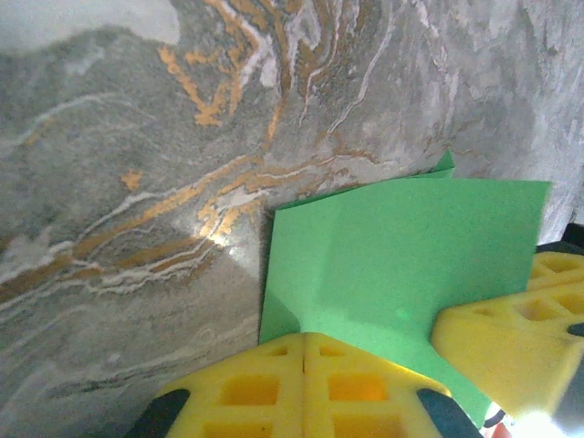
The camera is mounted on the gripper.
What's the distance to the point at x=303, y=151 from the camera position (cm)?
7.2 cm
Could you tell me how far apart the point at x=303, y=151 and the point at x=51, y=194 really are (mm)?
44 mm
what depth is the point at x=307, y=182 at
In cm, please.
7.6 cm
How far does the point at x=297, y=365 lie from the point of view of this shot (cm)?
7.2 cm
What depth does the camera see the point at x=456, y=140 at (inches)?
5.0 in
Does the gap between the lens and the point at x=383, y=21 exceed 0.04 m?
yep
